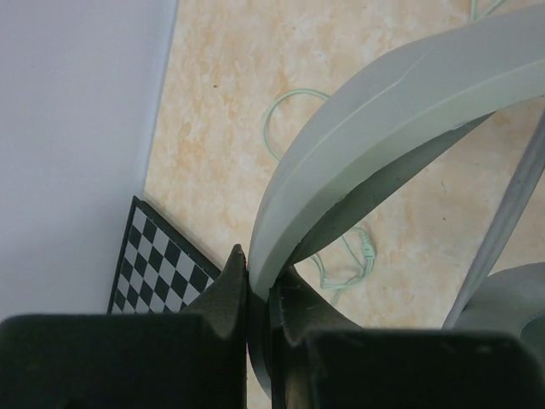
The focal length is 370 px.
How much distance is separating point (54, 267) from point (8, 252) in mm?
82

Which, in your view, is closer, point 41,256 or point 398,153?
point 398,153

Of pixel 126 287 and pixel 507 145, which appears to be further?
pixel 126 287

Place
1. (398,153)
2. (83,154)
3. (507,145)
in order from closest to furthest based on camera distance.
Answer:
(398,153) < (507,145) < (83,154)

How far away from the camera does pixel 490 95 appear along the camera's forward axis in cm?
7.2

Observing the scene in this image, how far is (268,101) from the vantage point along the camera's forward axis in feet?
1.559

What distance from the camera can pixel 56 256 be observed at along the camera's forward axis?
62.4 centimetres

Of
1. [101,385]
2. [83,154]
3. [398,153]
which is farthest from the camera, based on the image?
[83,154]

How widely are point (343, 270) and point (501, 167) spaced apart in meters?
0.188

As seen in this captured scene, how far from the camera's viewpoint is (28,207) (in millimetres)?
561

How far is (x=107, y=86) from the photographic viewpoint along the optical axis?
57.7 cm

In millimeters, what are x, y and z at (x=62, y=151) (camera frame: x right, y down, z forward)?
(-330, -84, 565)

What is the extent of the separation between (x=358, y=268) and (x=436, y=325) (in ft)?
0.310

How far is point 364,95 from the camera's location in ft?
0.299

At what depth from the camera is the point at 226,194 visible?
0.535 m

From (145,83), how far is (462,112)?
24.83 inches

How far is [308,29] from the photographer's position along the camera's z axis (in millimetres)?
433

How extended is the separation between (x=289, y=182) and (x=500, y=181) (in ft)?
0.970

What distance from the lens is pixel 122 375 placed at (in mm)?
33

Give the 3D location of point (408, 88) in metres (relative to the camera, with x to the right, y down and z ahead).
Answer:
(0.030, -0.026, 0.082)

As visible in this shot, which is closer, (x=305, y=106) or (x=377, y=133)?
(x=377, y=133)

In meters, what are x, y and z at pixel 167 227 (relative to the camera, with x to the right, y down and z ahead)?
(-0.173, 0.037, 0.601)
